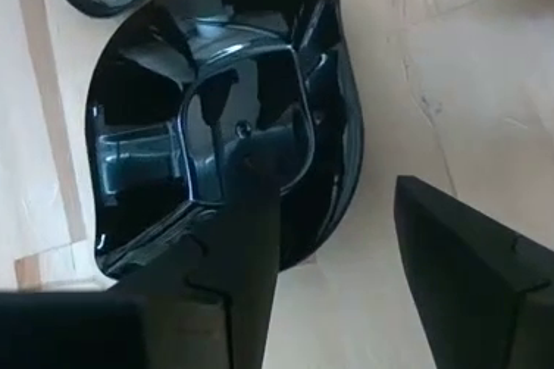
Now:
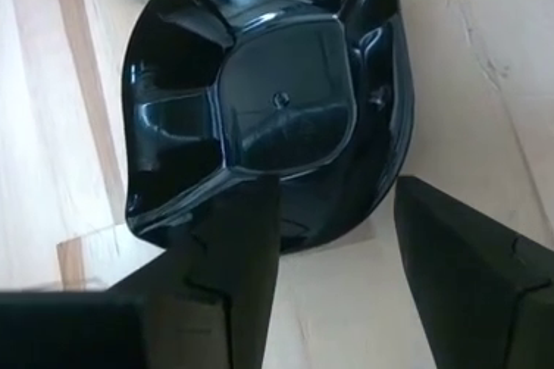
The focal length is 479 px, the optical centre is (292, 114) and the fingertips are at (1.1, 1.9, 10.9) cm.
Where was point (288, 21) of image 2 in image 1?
[250, 52]
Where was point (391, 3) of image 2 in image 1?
[334, 31]
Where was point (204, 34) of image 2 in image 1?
[165, 70]
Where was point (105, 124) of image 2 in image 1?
[65, 144]
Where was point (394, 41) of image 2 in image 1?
[339, 69]
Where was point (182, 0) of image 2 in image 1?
[144, 36]
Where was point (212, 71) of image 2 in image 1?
[174, 105]
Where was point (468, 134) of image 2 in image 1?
[405, 166]
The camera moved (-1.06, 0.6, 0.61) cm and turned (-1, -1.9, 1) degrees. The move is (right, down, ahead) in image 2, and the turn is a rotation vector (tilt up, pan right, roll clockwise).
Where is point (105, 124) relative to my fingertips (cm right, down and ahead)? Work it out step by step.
Same point in image 1: (65, 144)
Lens distortion: small
With the camera's turn undone = (65, 144) rotated by (1, 1.9, -1) degrees = (85, 139)
Shift in x = 85 - 105 = -20 px
Pixels from centre = 85 - 292 = -207 px
Depth = (focal length × move right - pixels from centre × move ahead) / shift = (479 × (-1.06) - (-207) × 0.61) / (-20) = (-507.74 - (-126.27)) / (-20) = -381.47 / (-20) = 19.1 cm
Right of the camera = (x - centre x) × depth / focal length = (105 - 292) × 19.1 / 479 = -7.5 cm
Down from the camera = (y - centre y) × depth / focal length = (124 - 114) × 19.1 / 479 = 0.4 cm
From the fingertips = (right, down, depth) - fingertips = (-7.5, 0.4, 19.1) - (1.1, 1.9, 10.9) = (-8.6, -1.5, 8.2) cm
Would the fingertips close on that exact spot? no
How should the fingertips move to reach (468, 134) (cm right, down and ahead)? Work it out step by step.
Same point in image 1: (405, 166)
Lens distortion: small
With the camera's turn undone = (405, 166) rotated by (1, 1.9, -1) degrees = (423, 156)
Shift in x = 423 - 468 = -45 px
Pixels from centre = 423 - 292 = 131 px
Depth = (focal length × move right - pixels from centre × move ahead) / shift = (479 × (-1.06) - 131 × 0.61) / (-45) = (-507.74 - 79.91) / (-45) = -587.65 / (-45) = 13.1 cm
Right of the camera = (x - centre x) × depth / focal length = (468 - 292) × 13.1 / 479 = 4.8 cm
Down from the camera = (y - centre y) × depth / focal length = (134 - 114) × 13.1 / 479 = 0.5 cm
From the fingertips = (right, down, depth) - fingertips = (4.8, 0.5, 13.1) - (1.1, 1.9, 10.9) = (3.7, -1.4, 2.2) cm
Would the fingertips close on that exact spot? no
